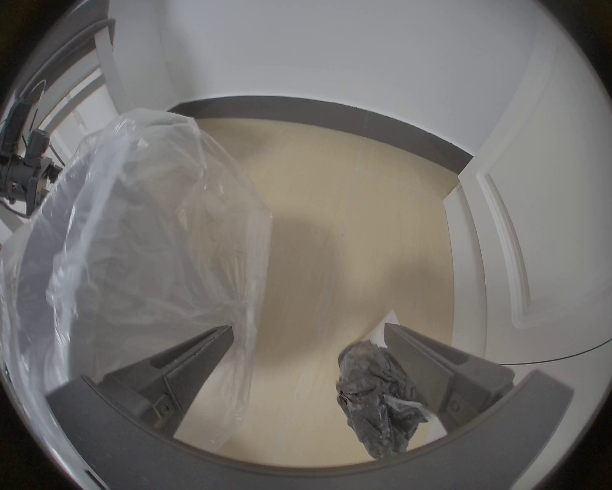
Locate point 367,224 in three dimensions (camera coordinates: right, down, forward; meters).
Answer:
(0.124, -0.043, 0.323)

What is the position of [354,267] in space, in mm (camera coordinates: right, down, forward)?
(83, 39, 281)

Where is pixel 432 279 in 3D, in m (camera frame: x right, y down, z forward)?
(0.249, 0.067, 0.276)

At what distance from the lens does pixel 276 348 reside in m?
0.221

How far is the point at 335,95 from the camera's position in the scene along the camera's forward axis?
0.393m

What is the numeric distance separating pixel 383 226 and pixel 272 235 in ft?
0.736

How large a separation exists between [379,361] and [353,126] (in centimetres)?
61.1

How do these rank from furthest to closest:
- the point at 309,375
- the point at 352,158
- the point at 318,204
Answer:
the point at 352,158 → the point at 318,204 → the point at 309,375

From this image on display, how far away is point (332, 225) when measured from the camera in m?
0.317

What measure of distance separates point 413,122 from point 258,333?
67.3cm

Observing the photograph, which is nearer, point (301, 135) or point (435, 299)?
point (435, 299)

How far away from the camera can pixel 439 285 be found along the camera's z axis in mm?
270

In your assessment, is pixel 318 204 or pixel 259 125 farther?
pixel 259 125

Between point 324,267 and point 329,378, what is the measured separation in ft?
0.575

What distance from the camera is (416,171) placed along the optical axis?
0.423m

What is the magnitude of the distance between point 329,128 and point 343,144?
0.112 meters

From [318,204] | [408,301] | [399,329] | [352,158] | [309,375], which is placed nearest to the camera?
[399,329]

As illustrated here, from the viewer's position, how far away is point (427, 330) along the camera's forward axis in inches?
9.18

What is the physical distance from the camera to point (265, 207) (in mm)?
329

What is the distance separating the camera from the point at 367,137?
485 millimetres

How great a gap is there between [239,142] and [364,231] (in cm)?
46.0

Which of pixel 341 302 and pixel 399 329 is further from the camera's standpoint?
pixel 341 302

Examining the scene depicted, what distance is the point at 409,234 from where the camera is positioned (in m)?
0.318
